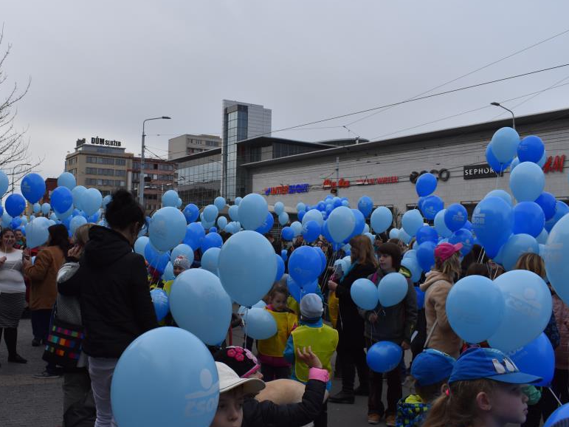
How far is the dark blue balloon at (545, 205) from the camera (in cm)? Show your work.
Edge pixels: (541, 193), (554, 215)
Physical size ≈ 33.3 cm
Size in the image = √((554 - 541)² + (215 - 193)²) = 26 px
Focal length ≈ 530 px
Distance = focal length · physical size / size in the image = 530 · 33.3 / 26 = 678.8 cm
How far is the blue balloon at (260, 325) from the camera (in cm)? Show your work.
Edge pixels: (244, 323), (276, 323)
Physical size ≈ 29.6 cm
Size in the image = 276 - 244 = 32 px
Distance = focal length · physical size / size in the image = 530 · 29.6 / 32 = 490.2 cm
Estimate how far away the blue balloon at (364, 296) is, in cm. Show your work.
Edge pixels: (364, 278), (364, 310)
Physical size ≈ 33.0 cm
Size in the image = 310 - 278 = 32 px
Distance = focal length · physical size / size in the image = 530 · 33.0 / 32 = 546.6 cm
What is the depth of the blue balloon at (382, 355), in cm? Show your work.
Edge pixels: (366, 357), (402, 357)
Physical size ≈ 33.8 cm
Size in the image = 402 - 366 = 36 px
Distance = focal length · physical size / size in the image = 530 · 33.8 / 36 = 497.6 cm
